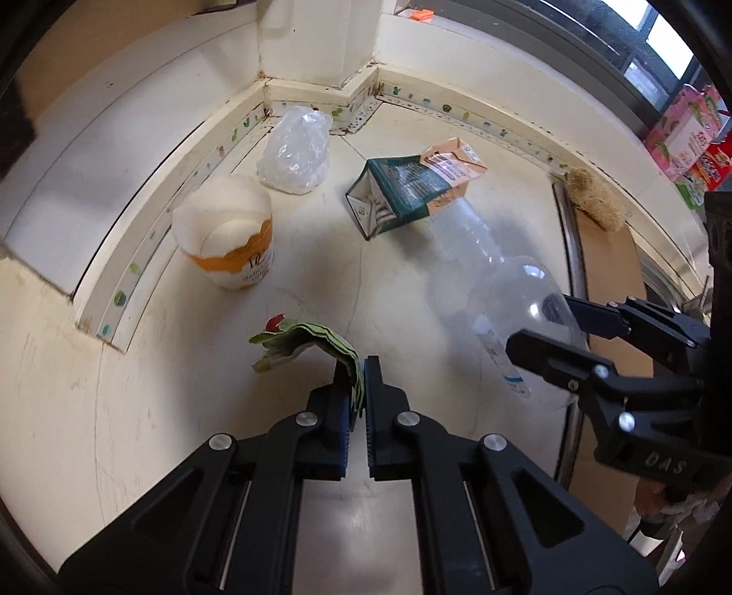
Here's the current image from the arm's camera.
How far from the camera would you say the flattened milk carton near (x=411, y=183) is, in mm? approximately 155 mm
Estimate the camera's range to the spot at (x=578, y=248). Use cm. approximately 20.9 cm
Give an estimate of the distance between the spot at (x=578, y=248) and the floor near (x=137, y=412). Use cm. approximately 36.8 cm
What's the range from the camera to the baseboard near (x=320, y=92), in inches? approximately 9.1 in
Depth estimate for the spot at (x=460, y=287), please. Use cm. approximately 17.6 cm
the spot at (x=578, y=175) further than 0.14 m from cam yes
